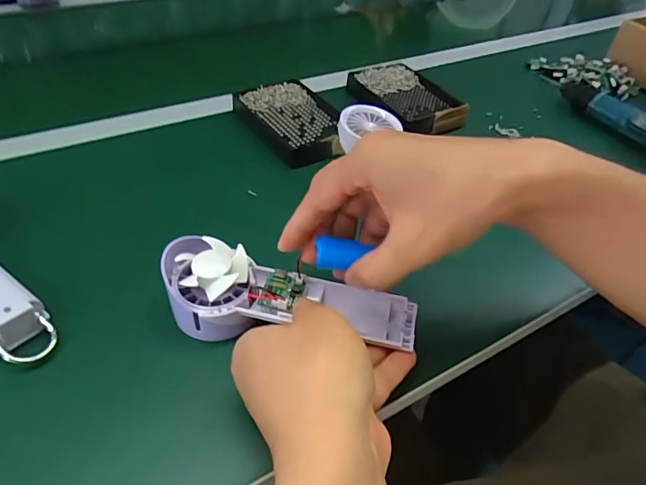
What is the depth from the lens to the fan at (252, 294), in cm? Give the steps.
Edges: (163, 283), (417, 307)
True size across the line of sight ≈ 17.8 cm
Apparent size = √((417 − 163)² + (307 − 283)²) = 255 px
Focal length ≈ 460 px
Distance from the camera = focal length × true size / apparent size = 460 × 17.8 / 255 = 32.1 cm
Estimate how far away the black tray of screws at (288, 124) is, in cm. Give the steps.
Edges: (259, 86), (333, 158)
True size across the line of sight ≈ 11.5 cm
Apparent size = √((333 − 259)² + (158 − 86)²) = 103 px
Distance from the camera = focal length × true size / apparent size = 460 × 11.5 / 103 = 51.4 cm
